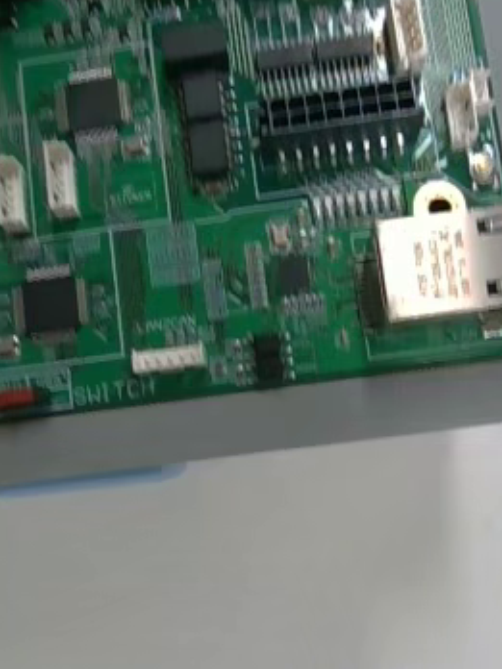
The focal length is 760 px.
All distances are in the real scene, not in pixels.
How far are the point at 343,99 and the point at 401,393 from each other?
0.052 metres

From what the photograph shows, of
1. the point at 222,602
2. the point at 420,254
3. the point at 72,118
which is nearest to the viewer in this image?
the point at 420,254

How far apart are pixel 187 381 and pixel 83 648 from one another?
0.566 feet

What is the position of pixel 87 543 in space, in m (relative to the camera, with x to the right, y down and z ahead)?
(-0.059, 0.076, 0.267)

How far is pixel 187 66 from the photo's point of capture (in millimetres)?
140

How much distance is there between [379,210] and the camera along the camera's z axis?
0.135m

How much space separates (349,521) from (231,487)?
43mm

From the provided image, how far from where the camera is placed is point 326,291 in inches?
5.23

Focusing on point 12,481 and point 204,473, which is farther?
point 204,473

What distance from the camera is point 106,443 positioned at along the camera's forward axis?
0.130 meters

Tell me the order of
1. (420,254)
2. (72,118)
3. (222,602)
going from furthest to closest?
(222,602), (72,118), (420,254)

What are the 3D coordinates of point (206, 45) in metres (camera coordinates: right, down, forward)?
(-0.008, -0.051, 0.139)

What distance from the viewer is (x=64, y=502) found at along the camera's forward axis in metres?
0.271

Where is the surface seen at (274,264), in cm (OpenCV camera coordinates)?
(0.4, -1.2, 13.4)

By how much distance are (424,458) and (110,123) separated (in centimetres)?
17.3

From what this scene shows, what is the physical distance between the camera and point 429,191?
5.26 inches

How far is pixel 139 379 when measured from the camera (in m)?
0.132

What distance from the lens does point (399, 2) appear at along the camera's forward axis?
0.455ft

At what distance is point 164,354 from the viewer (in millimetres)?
132

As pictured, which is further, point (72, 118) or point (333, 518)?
point (333, 518)

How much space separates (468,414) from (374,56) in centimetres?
6.4

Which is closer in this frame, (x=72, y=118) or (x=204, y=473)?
(x=72, y=118)
